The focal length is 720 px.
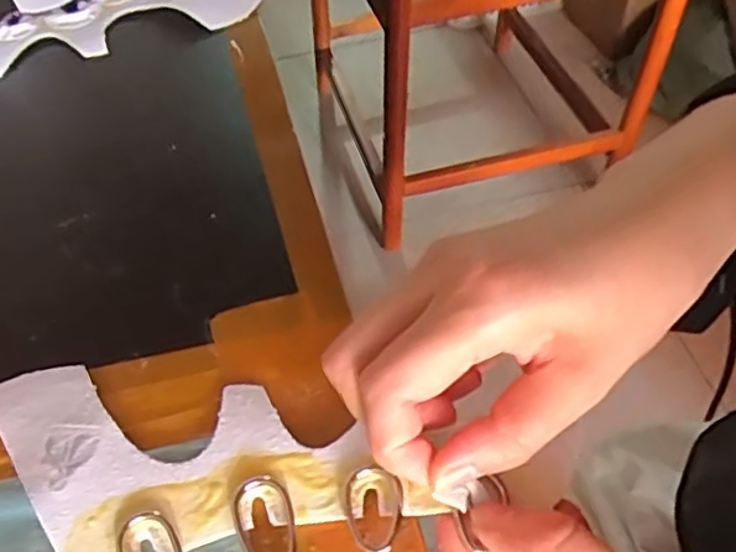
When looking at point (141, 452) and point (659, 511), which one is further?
point (659, 511)

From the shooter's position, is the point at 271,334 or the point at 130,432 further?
the point at 271,334

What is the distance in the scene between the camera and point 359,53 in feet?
5.403

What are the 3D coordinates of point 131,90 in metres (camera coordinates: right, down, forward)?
(-0.141, -0.110, 0.427)

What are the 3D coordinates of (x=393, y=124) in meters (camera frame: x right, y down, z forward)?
(0.035, -0.230, 1.153)

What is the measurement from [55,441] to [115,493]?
1.27 inches

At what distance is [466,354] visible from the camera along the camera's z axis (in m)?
0.209

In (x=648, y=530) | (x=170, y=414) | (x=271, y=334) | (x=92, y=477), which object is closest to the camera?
(x=92, y=477)

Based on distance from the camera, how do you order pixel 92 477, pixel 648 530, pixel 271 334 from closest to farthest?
pixel 92 477 < pixel 271 334 < pixel 648 530

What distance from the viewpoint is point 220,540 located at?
0.225m

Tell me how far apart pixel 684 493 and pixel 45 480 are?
1.035 feet

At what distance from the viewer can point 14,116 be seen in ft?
1.340

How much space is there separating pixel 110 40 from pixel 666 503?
404 millimetres

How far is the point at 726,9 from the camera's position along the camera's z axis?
58.01 inches

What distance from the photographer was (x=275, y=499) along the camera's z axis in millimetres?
233

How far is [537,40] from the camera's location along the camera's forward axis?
5.753 feet

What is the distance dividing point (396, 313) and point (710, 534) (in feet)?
0.772

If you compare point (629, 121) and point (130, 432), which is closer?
point (130, 432)

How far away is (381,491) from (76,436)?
0.363 feet

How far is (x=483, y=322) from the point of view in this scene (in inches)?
8.17

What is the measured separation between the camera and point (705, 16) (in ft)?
4.817

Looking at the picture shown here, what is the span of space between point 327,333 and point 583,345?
101mm

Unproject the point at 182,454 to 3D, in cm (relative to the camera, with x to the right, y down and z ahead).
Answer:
(-6.6, 6.3, 24.5)
